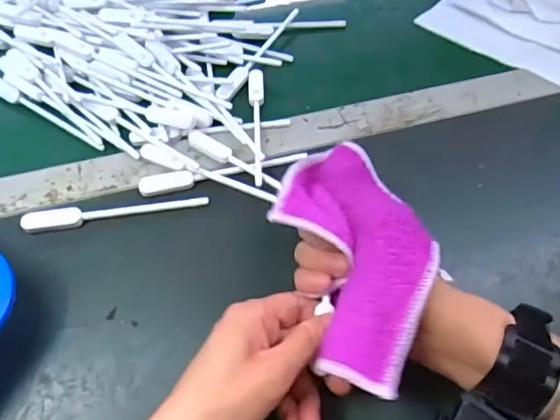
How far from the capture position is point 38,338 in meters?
0.367

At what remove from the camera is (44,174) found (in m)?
0.434

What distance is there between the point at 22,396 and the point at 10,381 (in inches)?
0.54

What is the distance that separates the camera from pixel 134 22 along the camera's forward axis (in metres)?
0.485

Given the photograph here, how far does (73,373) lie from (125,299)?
60 mm

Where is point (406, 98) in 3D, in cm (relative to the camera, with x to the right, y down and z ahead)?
(12.4, -10.9, 48.0)

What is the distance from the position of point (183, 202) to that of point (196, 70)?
144mm

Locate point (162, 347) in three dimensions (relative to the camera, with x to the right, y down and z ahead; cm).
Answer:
(-8.4, 9.8, 36.6)

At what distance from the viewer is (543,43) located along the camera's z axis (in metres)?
0.517

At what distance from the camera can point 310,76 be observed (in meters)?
0.507

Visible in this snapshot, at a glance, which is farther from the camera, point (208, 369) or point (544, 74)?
point (544, 74)

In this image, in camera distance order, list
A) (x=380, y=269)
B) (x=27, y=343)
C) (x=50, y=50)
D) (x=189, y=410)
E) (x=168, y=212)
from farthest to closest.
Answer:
1. (x=50, y=50)
2. (x=168, y=212)
3. (x=27, y=343)
4. (x=380, y=269)
5. (x=189, y=410)

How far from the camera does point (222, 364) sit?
290 mm

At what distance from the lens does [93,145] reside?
451 millimetres

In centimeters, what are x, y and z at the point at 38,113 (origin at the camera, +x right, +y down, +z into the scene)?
(-22.3, -9.0, 46.8)

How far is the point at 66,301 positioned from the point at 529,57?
498mm

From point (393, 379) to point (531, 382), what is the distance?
0.294 ft

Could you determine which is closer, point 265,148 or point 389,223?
point 389,223

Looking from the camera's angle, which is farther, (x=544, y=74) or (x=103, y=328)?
(x=544, y=74)

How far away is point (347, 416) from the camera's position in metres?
0.340

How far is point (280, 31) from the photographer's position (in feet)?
1.697

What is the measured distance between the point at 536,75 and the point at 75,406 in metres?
0.500

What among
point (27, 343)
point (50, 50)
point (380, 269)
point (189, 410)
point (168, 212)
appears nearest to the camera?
point (189, 410)
